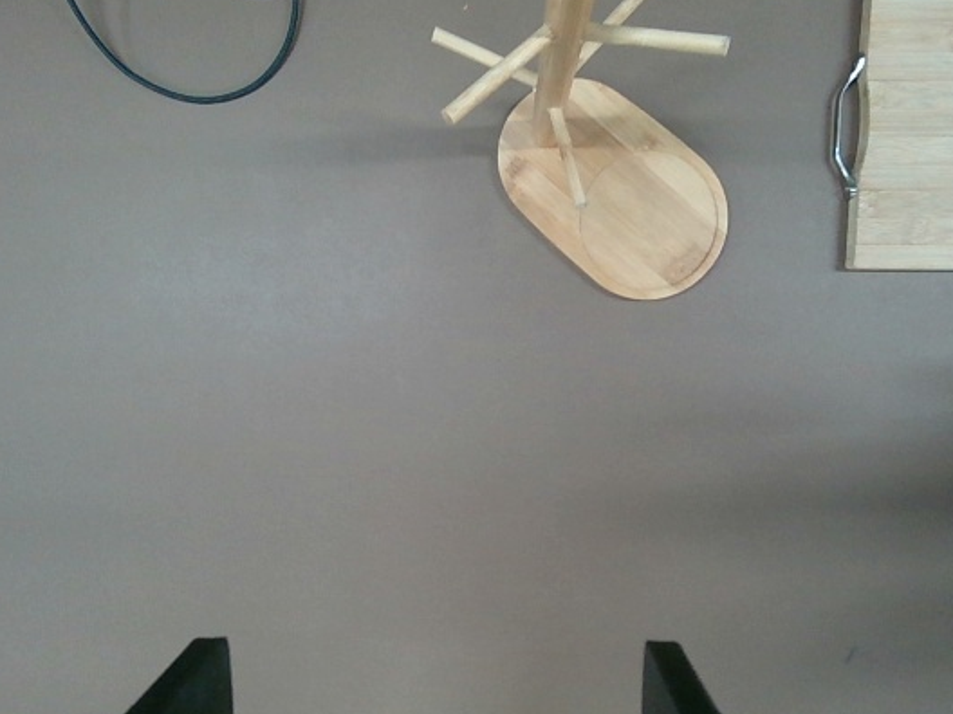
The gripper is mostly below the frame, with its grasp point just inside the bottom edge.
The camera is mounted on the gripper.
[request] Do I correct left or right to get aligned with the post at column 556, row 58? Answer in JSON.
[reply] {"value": "right"}
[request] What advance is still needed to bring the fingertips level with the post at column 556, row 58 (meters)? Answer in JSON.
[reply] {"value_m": 0.264}
